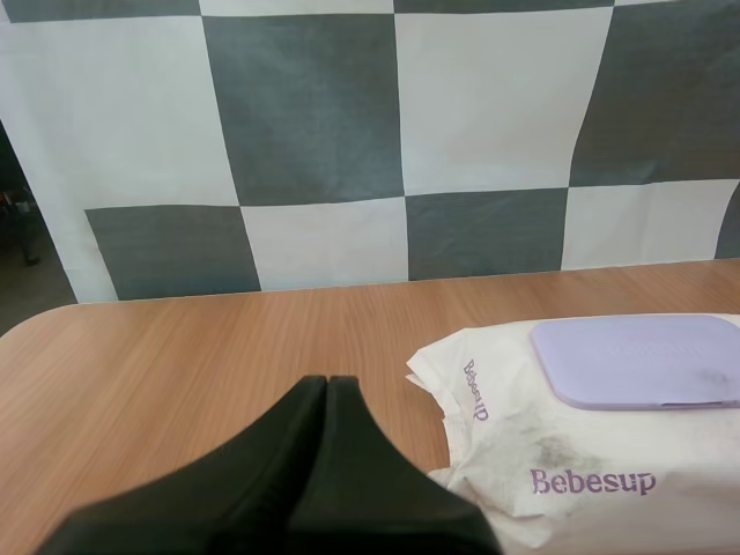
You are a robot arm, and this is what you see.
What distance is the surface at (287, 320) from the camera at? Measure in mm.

412 mm

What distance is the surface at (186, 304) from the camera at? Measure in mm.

450 mm

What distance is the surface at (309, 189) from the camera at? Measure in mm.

412 mm

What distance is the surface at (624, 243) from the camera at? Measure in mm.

441 mm

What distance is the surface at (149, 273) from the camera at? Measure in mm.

459 mm

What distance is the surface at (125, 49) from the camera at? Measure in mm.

357 mm

